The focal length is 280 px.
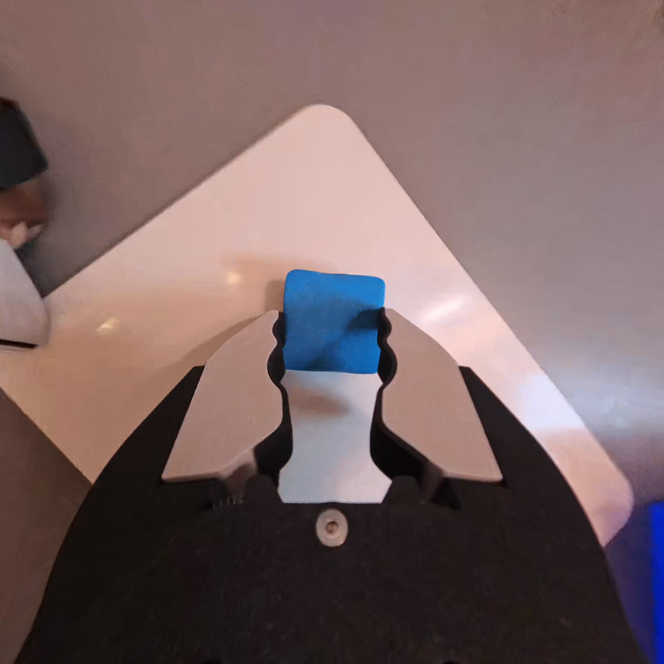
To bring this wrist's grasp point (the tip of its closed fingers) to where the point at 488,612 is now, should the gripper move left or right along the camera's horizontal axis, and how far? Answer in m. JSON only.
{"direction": "right", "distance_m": 0.023}

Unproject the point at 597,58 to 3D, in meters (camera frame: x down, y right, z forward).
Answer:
(-0.179, 0.174, 0.182)

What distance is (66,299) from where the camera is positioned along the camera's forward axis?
0.14m

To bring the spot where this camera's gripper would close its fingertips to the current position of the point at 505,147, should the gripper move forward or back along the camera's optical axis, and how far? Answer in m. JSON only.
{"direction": "forward", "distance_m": 0.030}

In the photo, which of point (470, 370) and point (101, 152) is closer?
point (470, 370)

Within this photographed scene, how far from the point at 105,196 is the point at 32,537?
17.8 centimetres

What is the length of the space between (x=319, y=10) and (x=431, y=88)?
7.8cm

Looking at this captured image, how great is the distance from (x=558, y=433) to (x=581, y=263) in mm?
110

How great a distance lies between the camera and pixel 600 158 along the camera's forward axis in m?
0.18

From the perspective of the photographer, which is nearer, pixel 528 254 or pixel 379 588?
pixel 379 588

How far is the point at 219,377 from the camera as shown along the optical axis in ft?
0.29

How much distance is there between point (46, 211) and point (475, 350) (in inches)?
9.72

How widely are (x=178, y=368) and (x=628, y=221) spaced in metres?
0.29

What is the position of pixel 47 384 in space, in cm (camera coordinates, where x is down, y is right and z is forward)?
(2.7, -14.5, 14.1)

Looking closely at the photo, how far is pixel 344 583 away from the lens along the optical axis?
4.3cm

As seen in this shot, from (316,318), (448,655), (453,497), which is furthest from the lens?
(316,318)

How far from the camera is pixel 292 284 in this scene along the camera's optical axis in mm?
133

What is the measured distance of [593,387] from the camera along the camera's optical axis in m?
0.18

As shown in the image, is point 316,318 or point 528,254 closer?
point 316,318

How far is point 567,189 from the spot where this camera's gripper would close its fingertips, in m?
0.18

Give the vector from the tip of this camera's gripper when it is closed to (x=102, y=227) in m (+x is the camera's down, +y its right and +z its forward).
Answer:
(-0.047, -0.121, 0.002)

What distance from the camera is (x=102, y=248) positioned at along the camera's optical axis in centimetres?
14.6

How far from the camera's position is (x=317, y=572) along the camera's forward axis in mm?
44

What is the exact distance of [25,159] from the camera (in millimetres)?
109

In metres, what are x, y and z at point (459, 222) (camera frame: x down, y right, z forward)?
(-0.067, 0.078, 0.170)

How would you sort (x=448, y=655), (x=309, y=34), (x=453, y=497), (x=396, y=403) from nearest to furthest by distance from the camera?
1. (x=448, y=655)
2. (x=453, y=497)
3. (x=396, y=403)
4. (x=309, y=34)

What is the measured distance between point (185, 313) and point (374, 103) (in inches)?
6.42
